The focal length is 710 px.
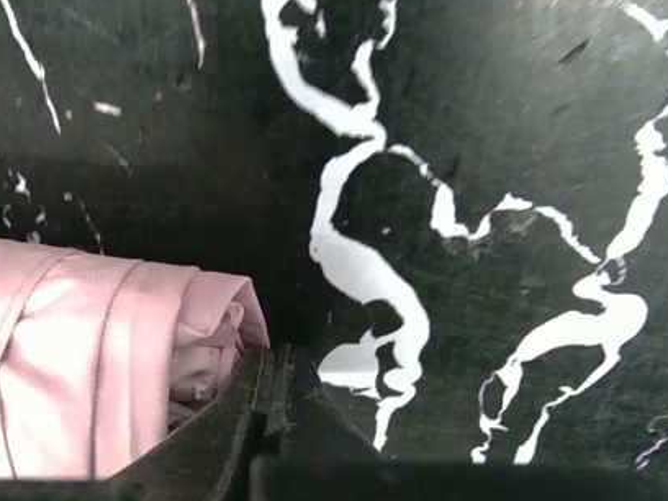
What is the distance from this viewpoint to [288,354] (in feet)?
0.447

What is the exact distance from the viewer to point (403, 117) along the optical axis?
114mm

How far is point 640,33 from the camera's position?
103 millimetres

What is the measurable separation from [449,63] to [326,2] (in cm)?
2.0

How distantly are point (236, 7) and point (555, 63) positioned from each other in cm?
4.8

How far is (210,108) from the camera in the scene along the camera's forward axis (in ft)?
0.382

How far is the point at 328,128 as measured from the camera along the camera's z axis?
0.383 feet

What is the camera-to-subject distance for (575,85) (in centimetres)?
10.8

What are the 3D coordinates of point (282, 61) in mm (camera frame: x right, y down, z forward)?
(-8, -29, 110)

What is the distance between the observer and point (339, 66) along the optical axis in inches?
4.33

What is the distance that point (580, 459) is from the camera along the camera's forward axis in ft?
0.534

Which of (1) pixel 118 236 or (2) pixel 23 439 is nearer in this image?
(2) pixel 23 439

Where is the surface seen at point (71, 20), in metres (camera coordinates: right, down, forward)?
(-0.041, -0.035, 0.109)

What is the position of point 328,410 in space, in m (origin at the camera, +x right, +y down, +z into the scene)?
(-0.001, 0.024, 0.104)

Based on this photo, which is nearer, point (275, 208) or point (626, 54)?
point (626, 54)

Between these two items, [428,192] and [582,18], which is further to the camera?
[428,192]

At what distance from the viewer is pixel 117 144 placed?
12.2cm

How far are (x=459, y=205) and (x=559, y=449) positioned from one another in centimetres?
7.1

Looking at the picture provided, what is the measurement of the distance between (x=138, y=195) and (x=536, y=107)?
7.0 centimetres

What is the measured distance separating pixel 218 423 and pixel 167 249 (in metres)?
0.048

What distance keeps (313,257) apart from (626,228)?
0.181ft
